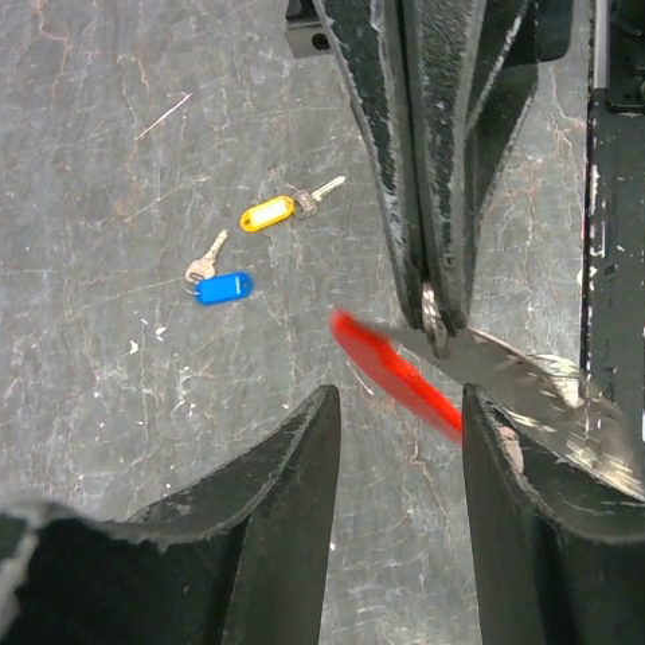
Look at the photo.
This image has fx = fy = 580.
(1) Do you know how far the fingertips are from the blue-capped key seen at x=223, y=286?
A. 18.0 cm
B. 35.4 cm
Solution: B.
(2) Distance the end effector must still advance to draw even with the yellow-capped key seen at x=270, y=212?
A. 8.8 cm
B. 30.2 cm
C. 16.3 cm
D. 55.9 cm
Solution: B.
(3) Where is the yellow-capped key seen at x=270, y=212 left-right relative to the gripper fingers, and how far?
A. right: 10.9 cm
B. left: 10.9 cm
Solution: B.
